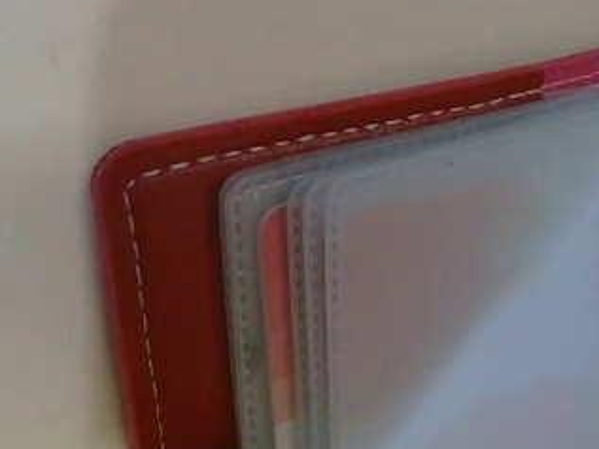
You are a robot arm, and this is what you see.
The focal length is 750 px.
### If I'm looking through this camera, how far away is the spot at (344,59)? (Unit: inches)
3.3 in

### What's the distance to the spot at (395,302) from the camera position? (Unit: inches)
3.5 in

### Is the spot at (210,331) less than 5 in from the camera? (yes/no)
yes

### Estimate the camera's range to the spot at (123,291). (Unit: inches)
3.0 in

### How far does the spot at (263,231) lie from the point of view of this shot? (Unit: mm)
79 mm

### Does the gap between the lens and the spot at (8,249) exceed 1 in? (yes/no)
yes

